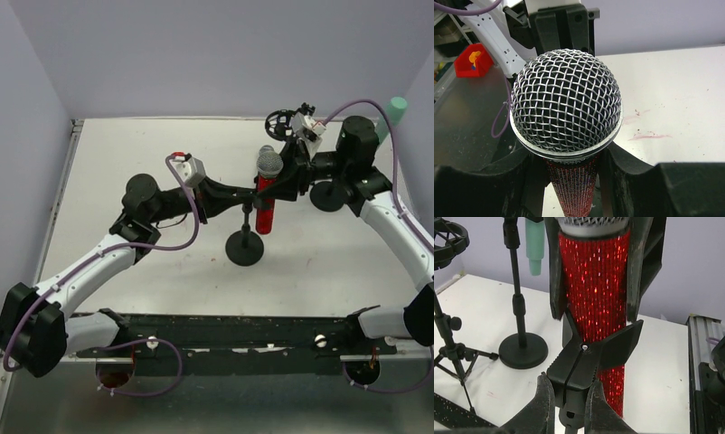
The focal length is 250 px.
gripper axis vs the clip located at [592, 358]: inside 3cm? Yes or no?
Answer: yes
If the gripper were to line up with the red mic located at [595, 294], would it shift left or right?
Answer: right
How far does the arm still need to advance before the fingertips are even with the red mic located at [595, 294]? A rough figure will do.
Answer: 4cm
